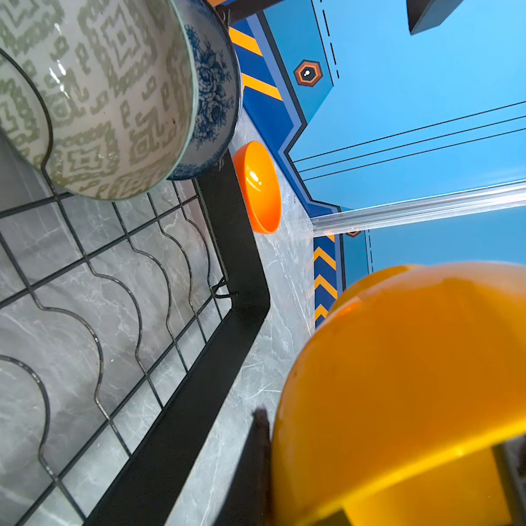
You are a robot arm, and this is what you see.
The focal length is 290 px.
L/R of the white-and-blue floral bowl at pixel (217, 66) w.r.t. gripper: left
the white-and-blue floral bowl approach depth from the fingertips (mm): 209
the dish rack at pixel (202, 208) horizontal side vs hand: left
EE-frame vertical error the white-and-blue floral bowl (mm): up 110
